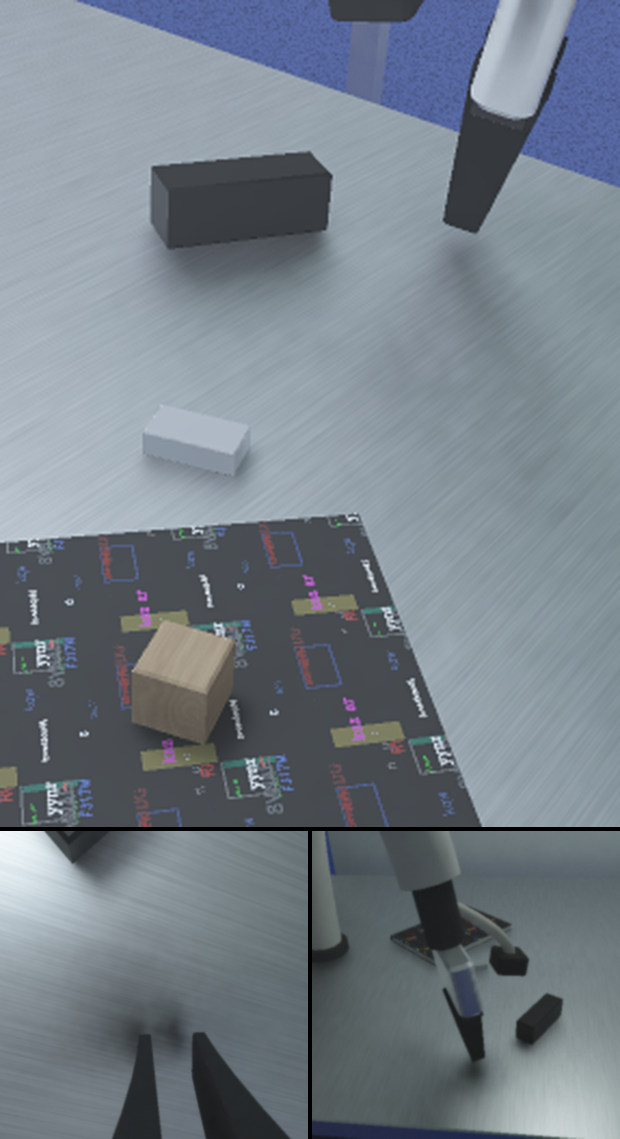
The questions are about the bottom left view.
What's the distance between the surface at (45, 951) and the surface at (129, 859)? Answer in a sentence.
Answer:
The estimated distance from the surface at (129, 859) to the surface at (45, 951) is 3.9 cm.
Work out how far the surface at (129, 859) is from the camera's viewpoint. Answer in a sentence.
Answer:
Looking through the camera, the surface at (129, 859) is about 10.8 cm away.
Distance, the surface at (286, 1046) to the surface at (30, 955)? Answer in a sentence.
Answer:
The actual distance between the surface at (286, 1046) and the surface at (30, 955) is close to 9.8 cm.
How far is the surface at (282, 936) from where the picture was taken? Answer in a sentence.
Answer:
The surface at (282, 936) is at a depth of 12.4 cm.
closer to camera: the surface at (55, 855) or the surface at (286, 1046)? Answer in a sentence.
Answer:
For the surface at (55, 855) versus the surface at (286, 1046), closer to the camera is the surface at (55, 855).
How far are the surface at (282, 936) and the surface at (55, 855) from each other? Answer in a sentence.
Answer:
In the real scene, the surface at (282, 936) and the surface at (55, 855) are separated by 8.2 cm, point to point.
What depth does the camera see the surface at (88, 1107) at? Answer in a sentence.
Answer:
Along the camera's viewing axis, the surface at (88, 1107) is 12.2 cm out.
